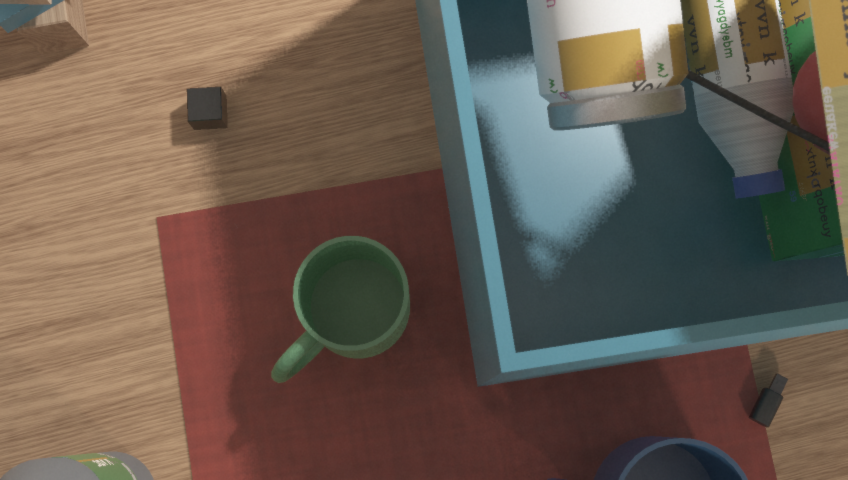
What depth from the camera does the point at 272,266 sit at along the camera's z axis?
0.755m

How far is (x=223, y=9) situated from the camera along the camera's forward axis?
786 millimetres

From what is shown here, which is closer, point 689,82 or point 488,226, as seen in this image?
point 488,226

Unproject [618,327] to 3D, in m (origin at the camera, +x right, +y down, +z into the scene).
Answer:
(0.131, 0.059, 0.747)

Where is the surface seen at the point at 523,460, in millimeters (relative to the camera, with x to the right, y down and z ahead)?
(66, 146, 735)

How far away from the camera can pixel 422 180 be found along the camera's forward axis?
76.5cm

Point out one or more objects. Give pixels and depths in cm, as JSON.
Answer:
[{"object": "bottle", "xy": [748, 70], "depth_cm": 66.2}, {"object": "cube", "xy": [207, 108], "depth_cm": 75.0}]

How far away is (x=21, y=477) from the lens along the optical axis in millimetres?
575

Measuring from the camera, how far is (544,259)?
0.754 meters

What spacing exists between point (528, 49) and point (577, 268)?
0.517 ft

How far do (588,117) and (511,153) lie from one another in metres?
0.199

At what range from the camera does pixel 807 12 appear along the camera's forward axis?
685mm

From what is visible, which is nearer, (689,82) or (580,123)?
(580,123)

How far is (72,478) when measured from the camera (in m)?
0.591

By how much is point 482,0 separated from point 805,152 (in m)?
0.245

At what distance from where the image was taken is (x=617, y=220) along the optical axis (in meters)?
0.758

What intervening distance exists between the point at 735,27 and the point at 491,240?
0.235 m

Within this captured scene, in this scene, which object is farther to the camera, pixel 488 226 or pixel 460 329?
pixel 460 329
